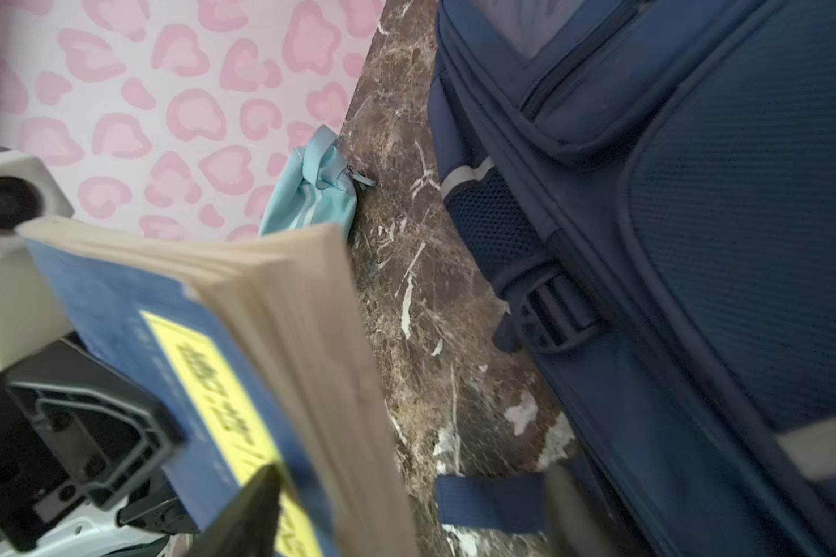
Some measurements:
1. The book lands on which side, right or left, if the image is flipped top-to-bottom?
left
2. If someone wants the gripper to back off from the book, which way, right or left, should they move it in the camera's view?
right
